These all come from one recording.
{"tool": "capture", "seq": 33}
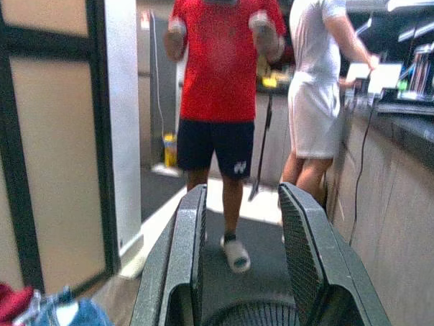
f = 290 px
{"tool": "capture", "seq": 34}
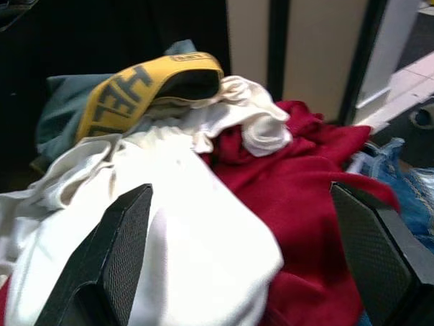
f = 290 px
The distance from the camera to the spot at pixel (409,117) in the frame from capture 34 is 1.1 metres.
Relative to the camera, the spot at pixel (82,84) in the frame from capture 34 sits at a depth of 0.2 metres.
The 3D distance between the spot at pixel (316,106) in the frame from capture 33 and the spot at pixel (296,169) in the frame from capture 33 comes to 0.4 metres.
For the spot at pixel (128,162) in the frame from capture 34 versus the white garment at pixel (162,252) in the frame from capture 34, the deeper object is the spot at pixel (128,162) in the frame from capture 34.
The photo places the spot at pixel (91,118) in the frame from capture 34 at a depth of 0.2 metres.
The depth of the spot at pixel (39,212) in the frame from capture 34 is 0.2 metres.
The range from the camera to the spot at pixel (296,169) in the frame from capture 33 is 1.6 metres.
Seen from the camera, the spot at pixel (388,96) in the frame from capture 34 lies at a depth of 1.1 metres.
